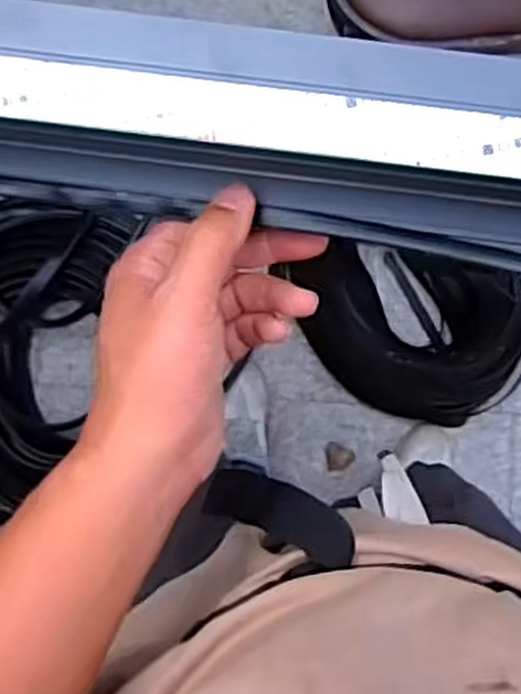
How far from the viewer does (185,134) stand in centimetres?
33.3

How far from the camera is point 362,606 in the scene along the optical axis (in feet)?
1.17

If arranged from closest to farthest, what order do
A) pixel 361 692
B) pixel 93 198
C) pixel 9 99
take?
pixel 361 692
pixel 9 99
pixel 93 198

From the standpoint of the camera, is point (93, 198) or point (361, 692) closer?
point (361, 692)

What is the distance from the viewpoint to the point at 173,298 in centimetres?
36.0

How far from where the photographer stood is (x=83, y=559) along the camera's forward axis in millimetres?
358

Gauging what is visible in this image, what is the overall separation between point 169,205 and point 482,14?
2.521 ft

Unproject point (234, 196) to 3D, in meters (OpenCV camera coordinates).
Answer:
(-0.012, -0.071, 0.379)

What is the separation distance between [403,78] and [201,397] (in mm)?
166

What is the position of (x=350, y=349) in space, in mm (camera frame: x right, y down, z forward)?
(151, 2, 1342)

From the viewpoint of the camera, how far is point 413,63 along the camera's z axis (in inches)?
12.60

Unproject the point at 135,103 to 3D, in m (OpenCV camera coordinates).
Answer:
(-0.051, -0.102, 0.335)

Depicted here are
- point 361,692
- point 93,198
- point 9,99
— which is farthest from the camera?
point 93,198

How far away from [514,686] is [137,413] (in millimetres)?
192

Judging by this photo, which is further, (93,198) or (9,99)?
(93,198)

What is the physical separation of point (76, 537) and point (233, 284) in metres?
0.15

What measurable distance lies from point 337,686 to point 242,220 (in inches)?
7.84

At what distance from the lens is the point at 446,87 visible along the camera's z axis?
321mm

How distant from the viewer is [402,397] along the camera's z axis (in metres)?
1.37

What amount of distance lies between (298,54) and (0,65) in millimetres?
124

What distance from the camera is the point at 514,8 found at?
98.9 cm

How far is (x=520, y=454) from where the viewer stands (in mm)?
1422
